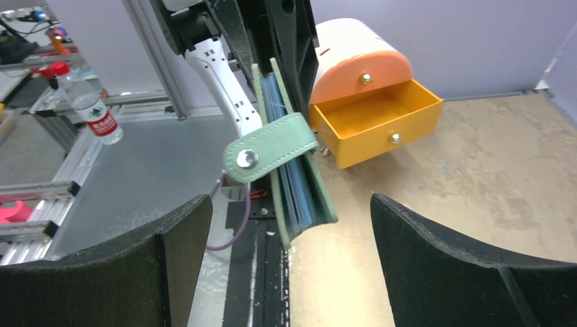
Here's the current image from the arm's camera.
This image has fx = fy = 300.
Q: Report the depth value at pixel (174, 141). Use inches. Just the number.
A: 31
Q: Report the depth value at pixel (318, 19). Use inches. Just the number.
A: 27
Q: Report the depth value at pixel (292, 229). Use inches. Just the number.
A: 6
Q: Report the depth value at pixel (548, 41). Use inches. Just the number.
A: 29
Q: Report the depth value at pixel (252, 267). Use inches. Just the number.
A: 22
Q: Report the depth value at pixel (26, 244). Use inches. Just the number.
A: 25
